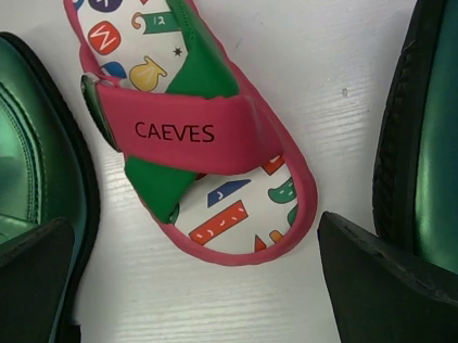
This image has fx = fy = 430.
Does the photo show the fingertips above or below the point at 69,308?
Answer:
above
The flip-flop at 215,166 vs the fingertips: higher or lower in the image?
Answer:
higher
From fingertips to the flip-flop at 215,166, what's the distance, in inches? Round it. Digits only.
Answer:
3
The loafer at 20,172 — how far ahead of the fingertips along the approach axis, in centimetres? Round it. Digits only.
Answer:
11
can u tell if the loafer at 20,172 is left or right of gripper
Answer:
left
